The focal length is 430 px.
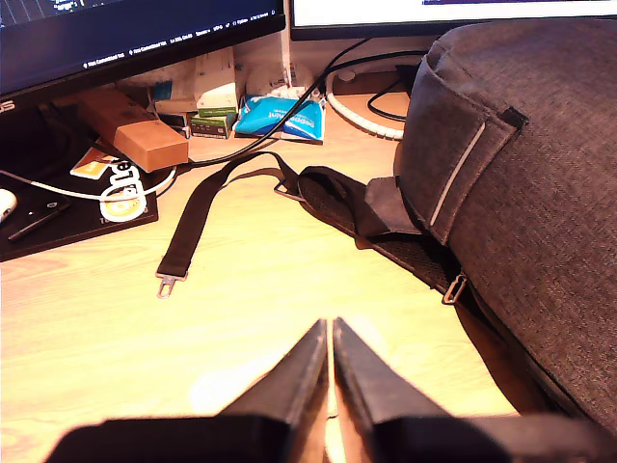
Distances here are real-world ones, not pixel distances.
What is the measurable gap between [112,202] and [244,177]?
149 millimetres

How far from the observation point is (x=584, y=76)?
0.299m

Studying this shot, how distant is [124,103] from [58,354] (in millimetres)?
311

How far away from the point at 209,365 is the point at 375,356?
0.288 meters

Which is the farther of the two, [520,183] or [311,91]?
[311,91]

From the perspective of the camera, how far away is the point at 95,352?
14.49 inches

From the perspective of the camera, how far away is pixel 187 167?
540 millimetres

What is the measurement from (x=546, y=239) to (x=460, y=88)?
14.7cm

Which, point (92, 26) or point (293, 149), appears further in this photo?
point (293, 149)

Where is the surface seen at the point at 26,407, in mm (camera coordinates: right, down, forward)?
(-222, 131, 335)

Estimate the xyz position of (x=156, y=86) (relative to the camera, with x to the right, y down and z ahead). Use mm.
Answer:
(-204, -194, 564)

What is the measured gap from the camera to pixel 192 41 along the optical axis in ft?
1.538

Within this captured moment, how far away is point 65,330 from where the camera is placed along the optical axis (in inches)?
15.03

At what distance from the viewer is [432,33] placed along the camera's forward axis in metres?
0.565

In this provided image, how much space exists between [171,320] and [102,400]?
0.081 meters

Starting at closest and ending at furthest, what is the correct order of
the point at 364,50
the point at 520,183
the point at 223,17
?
the point at 520,183 < the point at 223,17 < the point at 364,50

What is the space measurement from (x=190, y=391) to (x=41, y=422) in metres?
0.109

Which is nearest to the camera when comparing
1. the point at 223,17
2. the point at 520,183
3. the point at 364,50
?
the point at 520,183

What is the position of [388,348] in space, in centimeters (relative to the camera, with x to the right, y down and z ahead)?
(6.3, 9.7, 37.8)

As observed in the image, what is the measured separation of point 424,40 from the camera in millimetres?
661

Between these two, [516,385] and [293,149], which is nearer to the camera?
[516,385]

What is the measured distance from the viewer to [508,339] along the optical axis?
328mm

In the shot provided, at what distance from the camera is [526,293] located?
303 millimetres
